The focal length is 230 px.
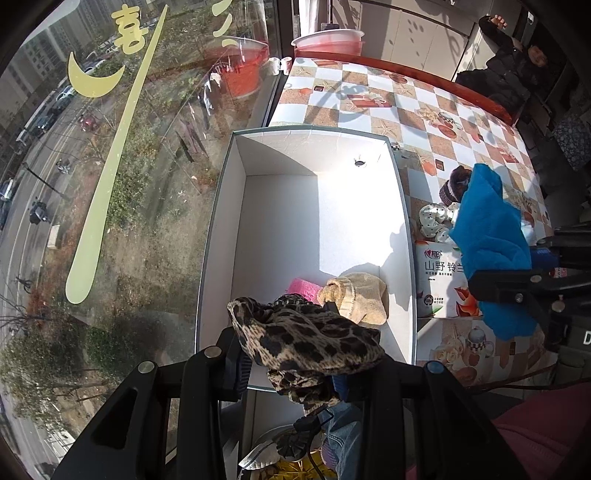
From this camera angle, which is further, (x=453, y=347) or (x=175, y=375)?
(x=453, y=347)

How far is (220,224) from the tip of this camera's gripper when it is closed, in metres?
0.150

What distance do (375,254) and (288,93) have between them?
389 millimetres

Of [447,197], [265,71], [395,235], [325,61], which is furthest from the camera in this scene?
[265,71]

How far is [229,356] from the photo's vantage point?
0.249 ft

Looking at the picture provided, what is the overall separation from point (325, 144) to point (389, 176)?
0.094 metres

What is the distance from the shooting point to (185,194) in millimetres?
1155

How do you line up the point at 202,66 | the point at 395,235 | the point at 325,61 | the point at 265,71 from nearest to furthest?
1. the point at 395,235
2. the point at 325,61
3. the point at 265,71
4. the point at 202,66

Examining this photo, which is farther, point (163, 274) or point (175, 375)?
point (163, 274)

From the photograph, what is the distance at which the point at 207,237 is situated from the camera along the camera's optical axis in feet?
0.688

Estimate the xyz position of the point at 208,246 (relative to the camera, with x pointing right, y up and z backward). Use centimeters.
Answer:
(-7.9, 0.5, -21.0)

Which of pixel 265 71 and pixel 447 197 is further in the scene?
pixel 265 71

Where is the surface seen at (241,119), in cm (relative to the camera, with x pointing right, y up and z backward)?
(-27.7, 75.1, -110.9)

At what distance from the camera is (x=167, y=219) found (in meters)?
1.123

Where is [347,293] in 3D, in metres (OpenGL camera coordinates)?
(0.064, -0.046, -0.244)

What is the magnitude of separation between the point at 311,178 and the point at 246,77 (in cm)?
119.3

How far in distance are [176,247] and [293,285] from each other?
1.004 meters

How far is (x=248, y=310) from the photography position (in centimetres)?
8.1

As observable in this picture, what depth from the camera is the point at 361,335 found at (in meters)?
0.073

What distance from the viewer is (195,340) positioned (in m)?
0.181

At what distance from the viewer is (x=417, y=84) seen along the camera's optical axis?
0.417m

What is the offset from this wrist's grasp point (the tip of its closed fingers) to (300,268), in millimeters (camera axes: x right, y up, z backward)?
(15, 12, -168)

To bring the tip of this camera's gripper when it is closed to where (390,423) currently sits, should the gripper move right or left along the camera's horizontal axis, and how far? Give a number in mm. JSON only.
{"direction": "right", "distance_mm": 28}

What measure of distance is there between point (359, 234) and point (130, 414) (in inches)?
12.34

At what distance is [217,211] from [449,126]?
1.798 ft

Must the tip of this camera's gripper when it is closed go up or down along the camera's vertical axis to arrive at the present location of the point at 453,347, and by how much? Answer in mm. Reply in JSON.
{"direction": "down", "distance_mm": 108}

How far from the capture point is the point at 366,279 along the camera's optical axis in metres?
0.263
